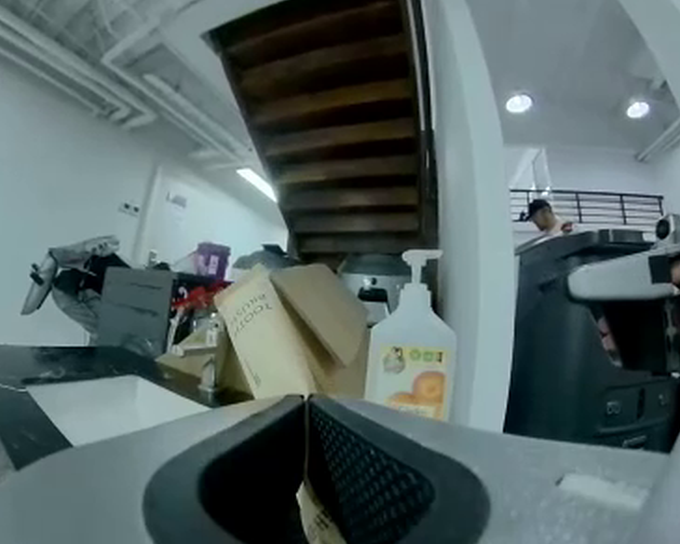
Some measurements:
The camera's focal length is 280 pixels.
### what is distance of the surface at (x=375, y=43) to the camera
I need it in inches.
Its depth is about 57 inches.

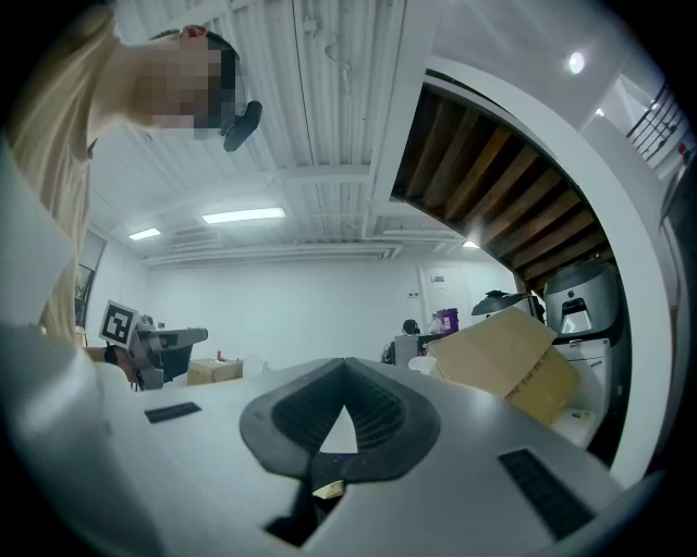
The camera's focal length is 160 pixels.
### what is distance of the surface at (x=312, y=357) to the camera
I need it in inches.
Its depth is about 100 inches.

